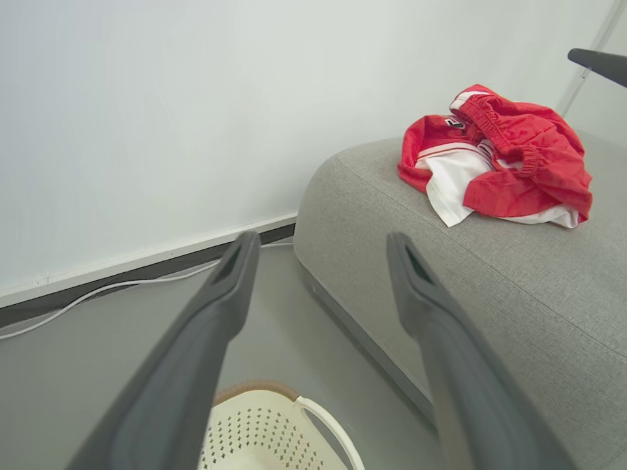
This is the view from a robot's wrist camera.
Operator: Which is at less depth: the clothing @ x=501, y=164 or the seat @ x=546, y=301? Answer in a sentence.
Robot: Between the clothing @ x=501, y=164 and the seat @ x=546, y=301, the lens is nearest to the seat.
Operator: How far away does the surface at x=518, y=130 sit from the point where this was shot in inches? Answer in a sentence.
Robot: The camera sees the surface at x=518, y=130 at a depth of 15 inches.
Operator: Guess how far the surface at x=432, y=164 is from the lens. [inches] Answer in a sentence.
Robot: The surface at x=432, y=164 is at a depth of 16 inches.
